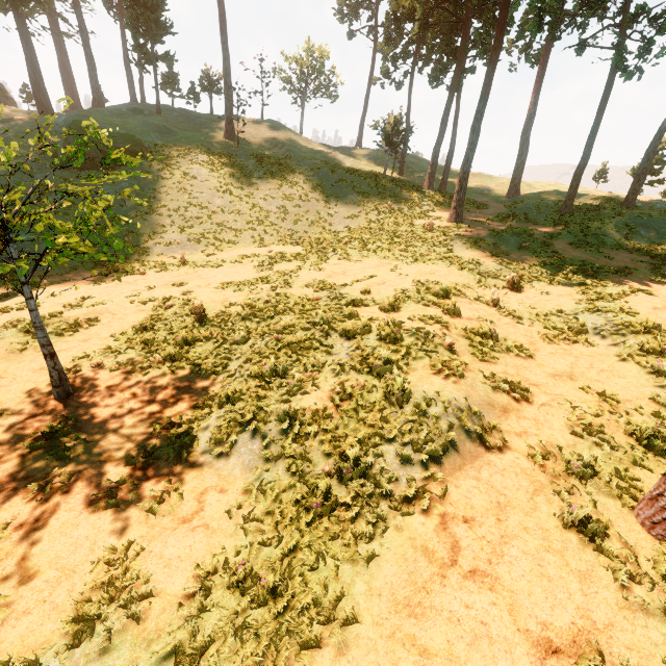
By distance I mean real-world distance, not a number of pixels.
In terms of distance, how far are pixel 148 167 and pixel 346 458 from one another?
30421mm

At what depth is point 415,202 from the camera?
2919 centimetres

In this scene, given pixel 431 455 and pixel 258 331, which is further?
pixel 258 331

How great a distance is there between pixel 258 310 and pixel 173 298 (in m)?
4.53

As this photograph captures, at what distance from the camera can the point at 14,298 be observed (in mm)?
15695

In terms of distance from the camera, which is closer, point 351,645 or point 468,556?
point 351,645

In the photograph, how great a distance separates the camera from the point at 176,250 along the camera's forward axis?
2162 centimetres

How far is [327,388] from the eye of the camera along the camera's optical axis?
8.13m

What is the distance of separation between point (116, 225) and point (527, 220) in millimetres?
28543

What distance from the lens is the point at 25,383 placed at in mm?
9758

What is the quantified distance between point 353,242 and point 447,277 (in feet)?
25.0

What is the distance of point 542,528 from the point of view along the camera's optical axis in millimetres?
5176

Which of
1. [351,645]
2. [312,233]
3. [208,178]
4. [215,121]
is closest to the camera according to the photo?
[351,645]

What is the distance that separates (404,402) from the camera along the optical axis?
7.34 meters

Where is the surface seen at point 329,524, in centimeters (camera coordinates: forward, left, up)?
(542, 6, -312)

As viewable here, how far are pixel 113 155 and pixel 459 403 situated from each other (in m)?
10.2

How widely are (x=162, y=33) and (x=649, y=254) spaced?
49.8 meters

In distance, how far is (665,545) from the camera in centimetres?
494

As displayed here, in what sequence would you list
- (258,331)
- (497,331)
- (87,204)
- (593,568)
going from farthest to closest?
(258,331), (497,331), (87,204), (593,568)

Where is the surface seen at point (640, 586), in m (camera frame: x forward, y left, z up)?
(4.45, -4.11, -3.39)

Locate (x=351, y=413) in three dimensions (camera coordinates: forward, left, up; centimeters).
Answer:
(726, -40, -176)

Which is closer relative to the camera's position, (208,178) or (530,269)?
(530,269)

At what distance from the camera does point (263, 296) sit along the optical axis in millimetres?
14398
